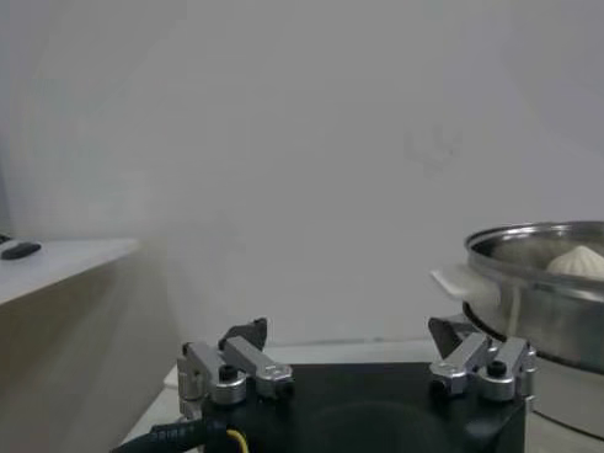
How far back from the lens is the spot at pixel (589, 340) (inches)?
Approximately 11.1 inches
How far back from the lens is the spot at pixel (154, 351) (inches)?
Approximately 29.1 inches
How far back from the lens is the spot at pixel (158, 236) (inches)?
Approximately 27.5 inches
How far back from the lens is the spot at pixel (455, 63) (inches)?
Approximately 24.2 inches
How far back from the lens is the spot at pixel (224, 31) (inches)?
Approximately 25.0 inches
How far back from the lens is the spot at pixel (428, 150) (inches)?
Approximately 25.3 inches
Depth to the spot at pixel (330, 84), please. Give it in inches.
Approximately 25.1 inches
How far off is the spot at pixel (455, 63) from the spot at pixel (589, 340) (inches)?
Approximately 18.7 inches
